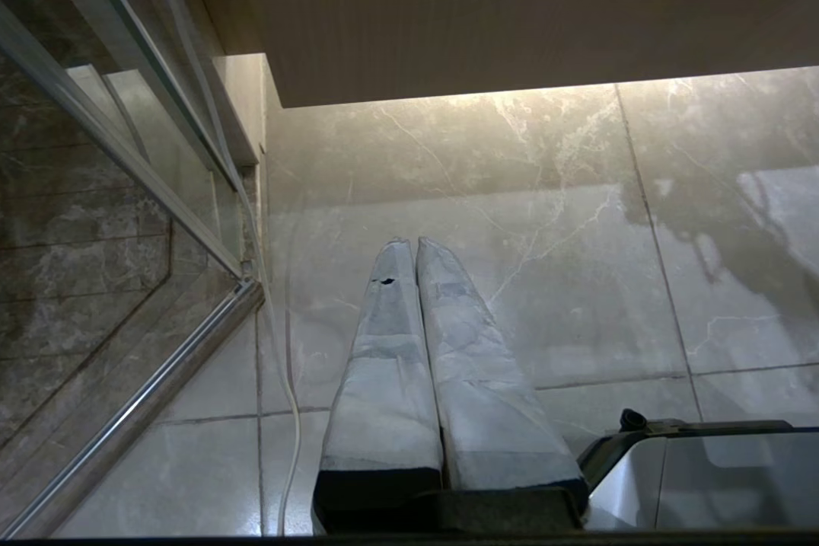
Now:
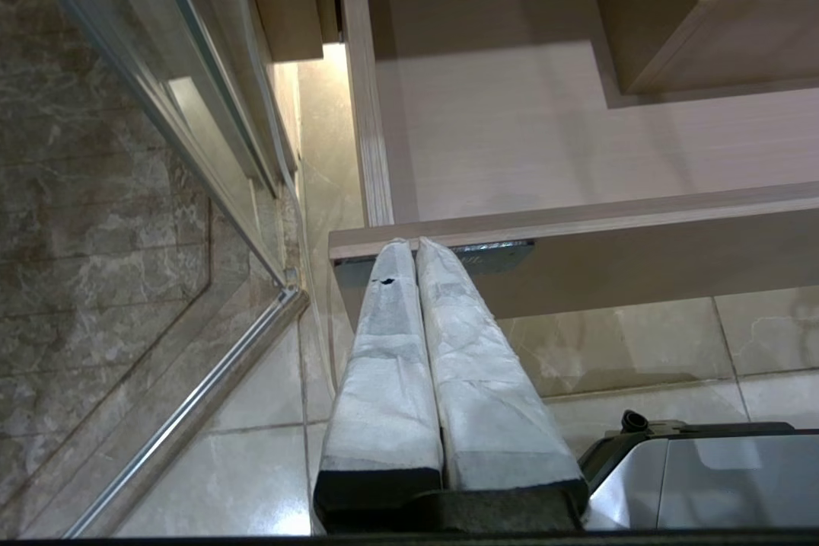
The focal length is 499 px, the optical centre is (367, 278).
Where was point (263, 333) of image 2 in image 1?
[219, 325]
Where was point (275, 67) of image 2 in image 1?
[227, 60]
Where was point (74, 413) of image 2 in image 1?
[29, 401]
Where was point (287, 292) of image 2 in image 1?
[243, 284]
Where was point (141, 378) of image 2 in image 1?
[99, 368]
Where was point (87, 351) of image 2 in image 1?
[45, 340]
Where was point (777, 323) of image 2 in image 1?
[736, 323]
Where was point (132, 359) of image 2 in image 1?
[90, 348]
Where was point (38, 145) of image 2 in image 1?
[4, 135]
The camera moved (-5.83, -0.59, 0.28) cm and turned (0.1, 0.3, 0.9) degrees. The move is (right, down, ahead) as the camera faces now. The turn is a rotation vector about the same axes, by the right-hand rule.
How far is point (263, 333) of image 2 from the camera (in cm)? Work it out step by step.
Match in image 1: (219, 325)
Lens distortion: small
Corrected for the turn = (219, 325) rotated by (-0.1, -0.3, -0.9) degrees = (217, 328)
Parallax in x = 217 − 263 = -46 px
Pixels from centre = 217 − 367 = -150 px
Depth = (focal length × move right − pixels from centre × move ahead) ÷ parallax = (499 × (-5.83) − (-150) × 0.28) ÷ (-46) = (-2909.17 − (-42)) ÷ (-46) = -2867.17 ÷ (-46) = 62.3 cm
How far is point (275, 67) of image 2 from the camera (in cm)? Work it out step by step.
Match in image 1: (227, 60)
Lens distortion: small
Corrected for the turn = (227, 60) rotated by (-0.1, -0.3, -0.9) degrees = (221, 63)
Parallax in x = 221 − 275 = -54 px
Pixels from centre = 221 − 367 = -146 px
Depth = (focal length × move right − pixels from centre × move ahead) ÷ parallax = (499 × (-5.83) − (-146) × 0.28) ÷ (-54) = (-2909.17 − (-40.88)) ÷ (-54) = -2868.29 ÷ (-54) = 53.1 cm
